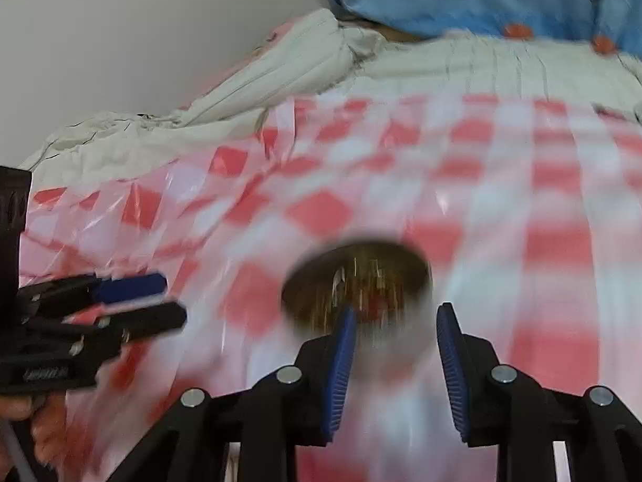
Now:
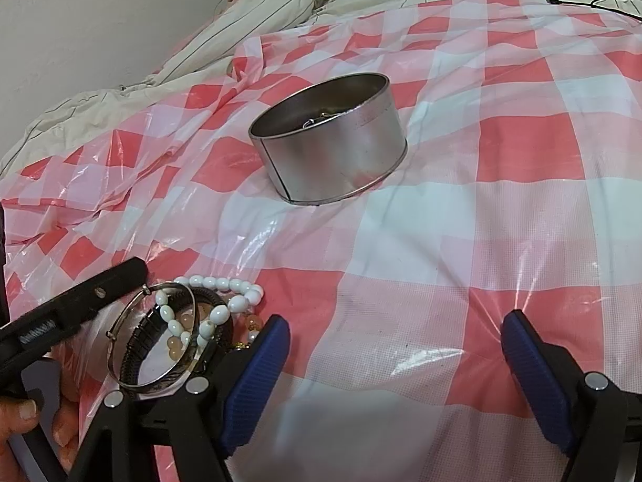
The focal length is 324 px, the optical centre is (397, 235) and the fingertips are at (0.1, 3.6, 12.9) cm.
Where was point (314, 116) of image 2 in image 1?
[348, 264]
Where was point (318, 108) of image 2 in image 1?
[353, 251]
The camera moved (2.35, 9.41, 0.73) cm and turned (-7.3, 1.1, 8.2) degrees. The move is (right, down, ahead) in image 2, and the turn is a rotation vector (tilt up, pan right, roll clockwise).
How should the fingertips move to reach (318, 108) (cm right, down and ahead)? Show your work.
Same point in image 1: (353, 251)
Lens distortion: too large to triangulate
Depth by eye ≈ 24.1 cm
Right of the camera ≈ -6.3 cm
Down from the camera ≈ -10.2 cm
From the fingertips = (right, down, depth) - fingertips = (-6.3, -10.2, 24.1) - (0.1, 3.6, 12.9) = (-6.4, -13.8, 11.2) cm
Is that point where the fingertips would close? no
